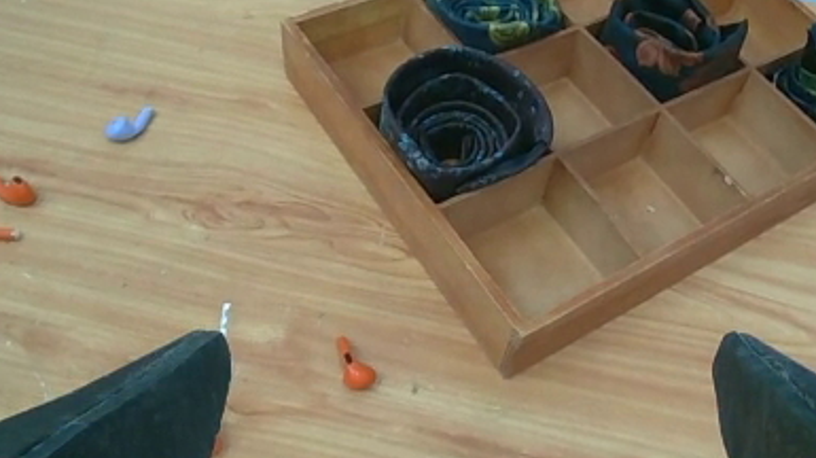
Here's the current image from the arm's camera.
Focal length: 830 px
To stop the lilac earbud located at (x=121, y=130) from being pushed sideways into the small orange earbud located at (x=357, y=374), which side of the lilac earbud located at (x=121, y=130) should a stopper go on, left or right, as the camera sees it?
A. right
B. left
A.
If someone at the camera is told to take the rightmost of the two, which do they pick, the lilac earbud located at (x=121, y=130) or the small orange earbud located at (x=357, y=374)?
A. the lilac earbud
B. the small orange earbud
B.
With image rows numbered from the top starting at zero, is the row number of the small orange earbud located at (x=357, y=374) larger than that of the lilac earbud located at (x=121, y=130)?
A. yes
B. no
A.
